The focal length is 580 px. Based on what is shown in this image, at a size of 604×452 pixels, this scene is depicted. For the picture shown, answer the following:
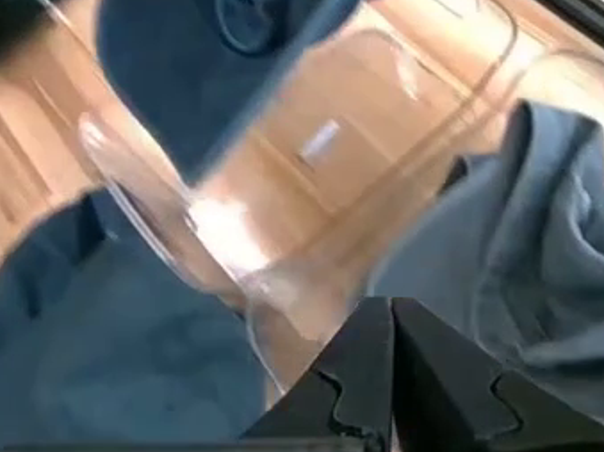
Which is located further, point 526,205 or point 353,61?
point 353,61

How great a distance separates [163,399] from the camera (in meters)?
0.336

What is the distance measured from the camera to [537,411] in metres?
0.062

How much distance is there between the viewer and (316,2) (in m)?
0.260

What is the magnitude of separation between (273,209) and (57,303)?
165mm

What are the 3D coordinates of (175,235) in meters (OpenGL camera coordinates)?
(-0.099, -0.008, -0.465)

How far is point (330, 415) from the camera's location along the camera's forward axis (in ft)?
0.206

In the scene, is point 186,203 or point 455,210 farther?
point 186,203

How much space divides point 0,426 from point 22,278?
123 mm

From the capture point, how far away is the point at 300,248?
0.437 metres

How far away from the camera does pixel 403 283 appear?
14.28 inches

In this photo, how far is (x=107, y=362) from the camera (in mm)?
346

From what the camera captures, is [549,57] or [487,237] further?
[549,57]

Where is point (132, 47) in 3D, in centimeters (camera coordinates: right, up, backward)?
(-10.1, 10.8, -35.6)

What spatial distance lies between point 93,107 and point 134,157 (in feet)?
0.237

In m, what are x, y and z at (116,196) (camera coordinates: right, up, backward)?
(-0.115, 0.018, -0.369)

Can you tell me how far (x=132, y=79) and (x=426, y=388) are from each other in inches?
13.02

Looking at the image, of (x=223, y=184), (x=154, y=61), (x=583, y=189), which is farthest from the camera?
(x=223, y=184)

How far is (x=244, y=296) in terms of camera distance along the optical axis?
433 millimetres

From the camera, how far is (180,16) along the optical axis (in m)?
0.336

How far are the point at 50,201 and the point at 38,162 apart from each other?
4.3cm

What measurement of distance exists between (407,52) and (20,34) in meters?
0.376

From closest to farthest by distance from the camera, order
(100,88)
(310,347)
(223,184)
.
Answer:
(310,347)
(223,184)
(100,88)
